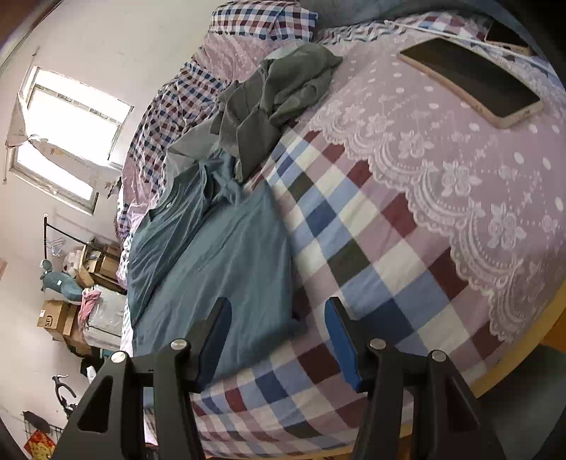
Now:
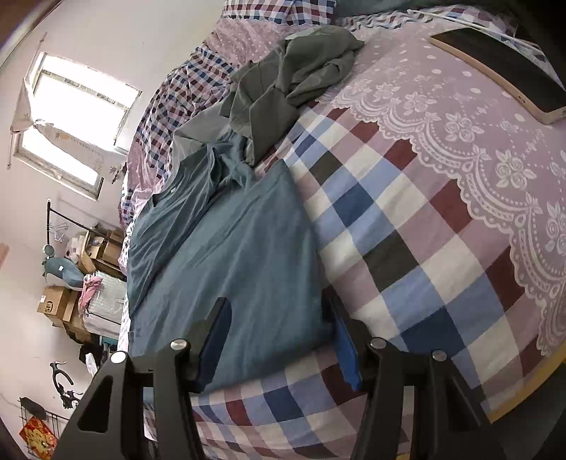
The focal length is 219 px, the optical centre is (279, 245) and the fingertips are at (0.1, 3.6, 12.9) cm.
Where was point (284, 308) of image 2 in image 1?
[267, 305]
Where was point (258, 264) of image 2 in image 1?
[247, 270]
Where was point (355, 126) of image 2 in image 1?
[326, 148]
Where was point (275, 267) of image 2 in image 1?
[261, 272]
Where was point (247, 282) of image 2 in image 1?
[238, 286]
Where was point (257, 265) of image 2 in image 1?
[246, 271]
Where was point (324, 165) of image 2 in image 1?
[299, 184]
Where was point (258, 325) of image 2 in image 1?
[248, 319]
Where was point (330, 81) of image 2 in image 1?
[308, 101]
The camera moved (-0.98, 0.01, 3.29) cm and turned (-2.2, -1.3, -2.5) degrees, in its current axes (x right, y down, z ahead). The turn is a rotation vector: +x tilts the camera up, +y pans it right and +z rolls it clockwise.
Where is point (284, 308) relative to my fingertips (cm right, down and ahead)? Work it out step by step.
Same point in image 1: (267, 305)
Lens distortion: too large to triangulate
Depth ≈ 13.0 cm
Right of the camera ≈ 0.3 cm
Down from the camera ≈ 3.9 cm
From the fingertips = (right, down, depth) − fingertips = (0.3, 3.9, 13.0) − (0.1, 3.6, 12.9) = (0.2, 0.3, 0.1) cm
Between the fingers? yes
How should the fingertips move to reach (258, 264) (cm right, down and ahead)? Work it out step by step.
Same point in image 1: (247, 270)
Lens distortion: small
Without the rotation = (247, 270) rotated by (2.2, 1.3, 2.5) degrees = (251, 260)
Shift in x = 251 − 258 = -7 px, too small to triangulate
Depth ≈ 16.8 cm
Right of the camera = (x − centre x) × depth / focal length = (258 − 279) × 16.8 / 219 = -1.6 cm
Down from the camera = (y − centre y) × depth / focal length = (264 − 245) × 16.8 / 219 = 1.5 cm
From the fingertips = (right, down, depth) − fingertips = (-1.6, 1.5, 16.8) − (0.1, 3.6, 12.9) = (-1.7, -2.1, 3.9) cm
Between the fingers? no
